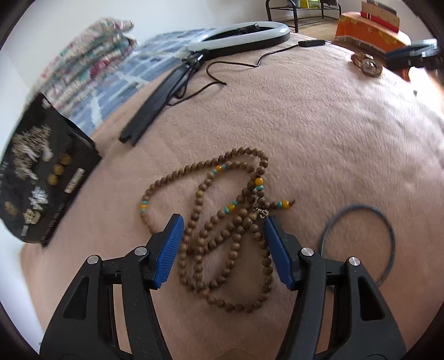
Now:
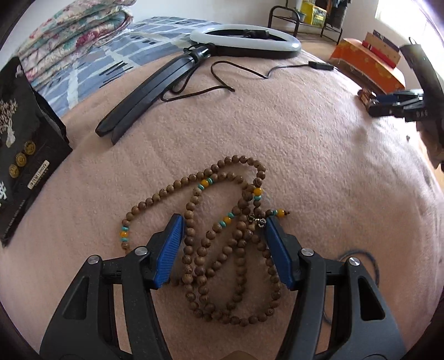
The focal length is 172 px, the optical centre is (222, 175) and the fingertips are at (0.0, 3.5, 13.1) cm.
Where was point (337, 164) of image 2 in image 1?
[327, 124]
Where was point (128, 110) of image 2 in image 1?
[142, 119]
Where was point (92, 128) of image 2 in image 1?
[116, 138]
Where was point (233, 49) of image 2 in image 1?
[225, 49]
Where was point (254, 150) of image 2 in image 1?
[243, 126]
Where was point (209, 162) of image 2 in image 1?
[206, 142]
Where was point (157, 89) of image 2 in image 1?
[162, 98]
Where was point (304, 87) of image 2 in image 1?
[292, 65]
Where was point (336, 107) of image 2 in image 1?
[326, 75]
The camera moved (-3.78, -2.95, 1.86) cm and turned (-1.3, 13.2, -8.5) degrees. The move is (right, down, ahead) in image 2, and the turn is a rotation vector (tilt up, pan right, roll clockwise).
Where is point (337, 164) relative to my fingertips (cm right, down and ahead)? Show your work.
In image 1: (327, 124)
Lens distortion: large, but it has little effect on this depth
Without the rotation = (327, 124) rotated by (1.3, -13.2, 8.5) degrees = (285, 137)
Shift in x = 285 - 337 = -52 px
Pixels from centre = 285 - 222 = 63 px
Depth = (focal length * move right - pixels from centre * move ahead) / shift = (172 * (-3.78) - 63 * 1.86) / (-52) = (-650.16 - 117.18) / (-52) = -767.34 / (-52) = 14.8 cm
Right of the camera: about 11.8 cm
Down from the camera: about -1.0 cm
Offset = (right, down, depth) - fingertips = (11.8, -1.0, 14.8) - (0.0, 3.5, 13.1) = (11.8, -4.5, 1.7) cm
Between the fingers? no
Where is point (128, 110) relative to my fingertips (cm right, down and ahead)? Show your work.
In image 1: (142, 119)
Lens distortion: too large to triangulate
Depth by eye: about 15.3 cm
Right of the camera: about -10.0 cm
Down from the camera: about -6.8 cm
Offset = (right, down, depth) - fingertips = (-10.0, -6.8, 15.3) - (0.0, 3.5, 13.1) = (-10.0, -10.3, 2.2) cm
Between the fingers? no
